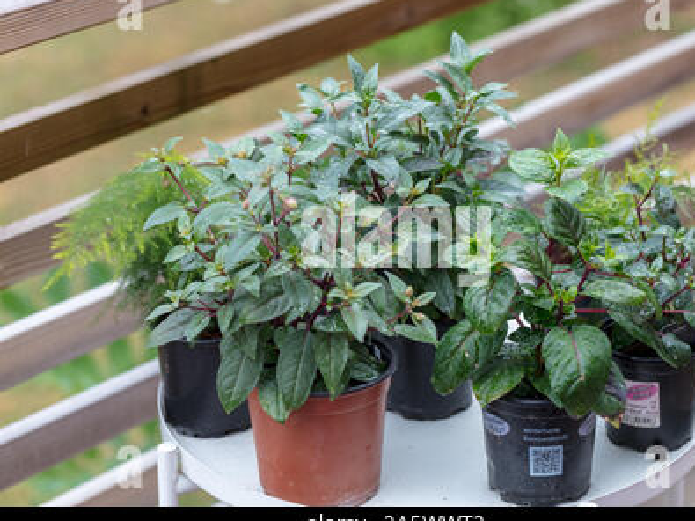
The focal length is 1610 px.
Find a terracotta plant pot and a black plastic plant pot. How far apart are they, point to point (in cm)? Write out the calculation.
Terracotta plant pot: at (324, 446), depth ≈ 145.2 cm
Black plastic plant pot: at (537, 451), depth ≈ 144.3 cm
Gap across the image ≈ 19.2 cm
Depth gap = 145.2 - 144.3 = 0.9 cm
Straight-line distance = √(gap across the image² + depth gap²) = √(19.2² + 0.9²) = 19.2 cm
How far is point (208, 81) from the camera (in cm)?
180.1
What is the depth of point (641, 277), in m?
1.444
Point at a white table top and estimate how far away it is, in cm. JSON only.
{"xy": [440, 463], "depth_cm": 155.5}
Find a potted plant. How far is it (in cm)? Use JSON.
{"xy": [416, 182], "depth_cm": 151.8}
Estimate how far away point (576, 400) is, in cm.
137.9
